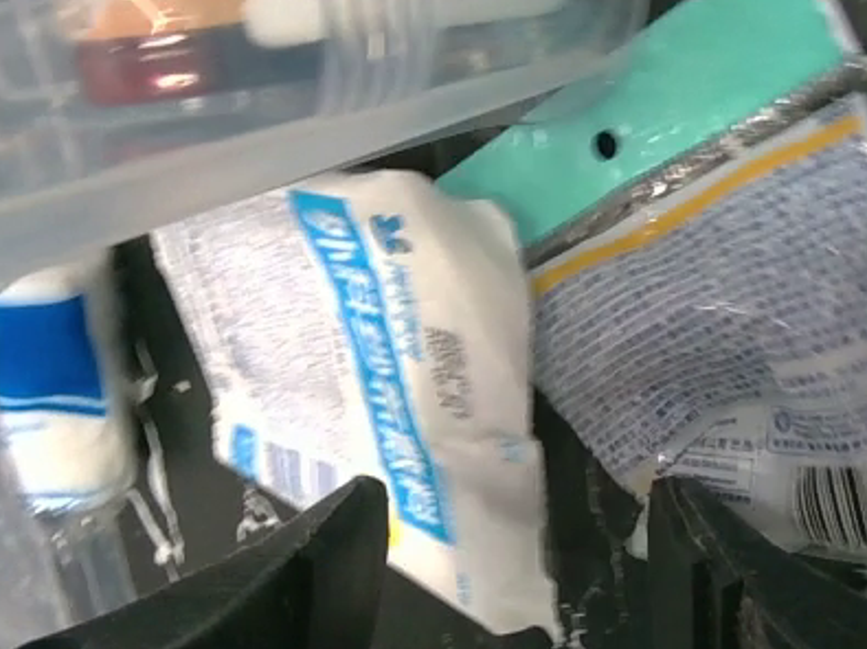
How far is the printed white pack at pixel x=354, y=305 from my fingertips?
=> approximately 0.048 m
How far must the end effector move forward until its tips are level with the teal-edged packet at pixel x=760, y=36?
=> approximately 0.039 m
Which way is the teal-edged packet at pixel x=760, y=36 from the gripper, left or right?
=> right
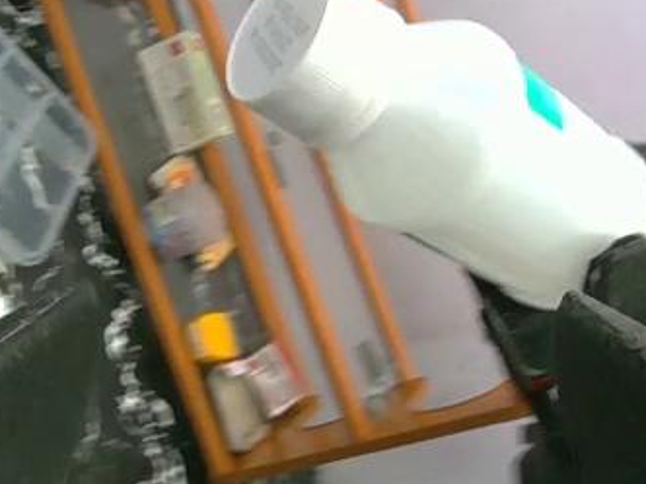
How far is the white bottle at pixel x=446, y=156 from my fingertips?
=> approximately 0.039 m
